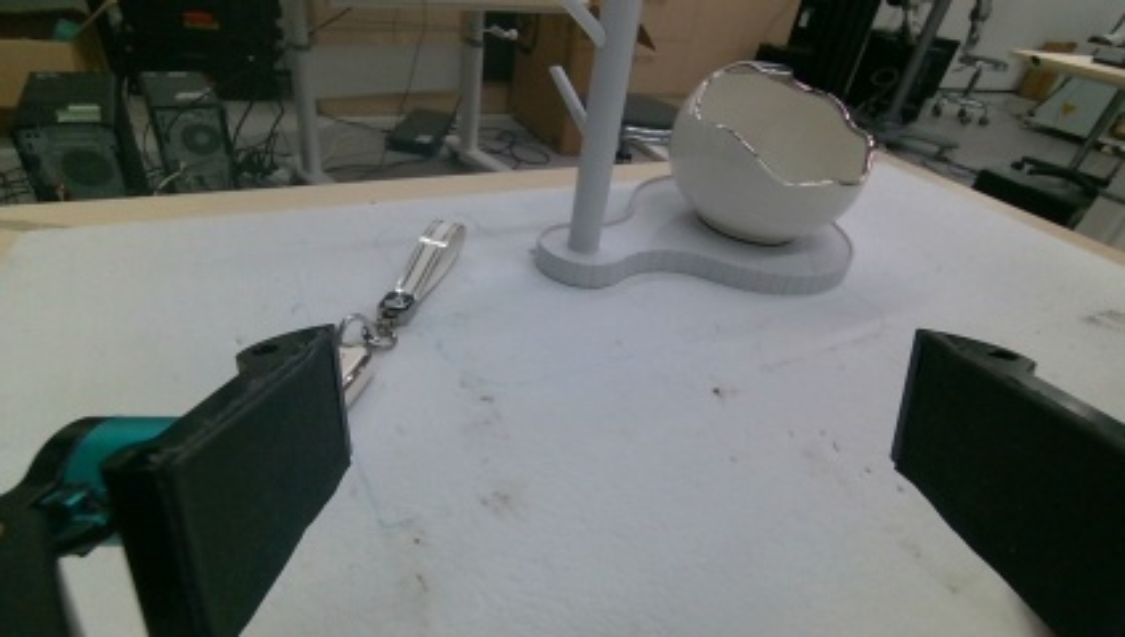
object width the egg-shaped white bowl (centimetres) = 12.7
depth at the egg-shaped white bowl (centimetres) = 35.4
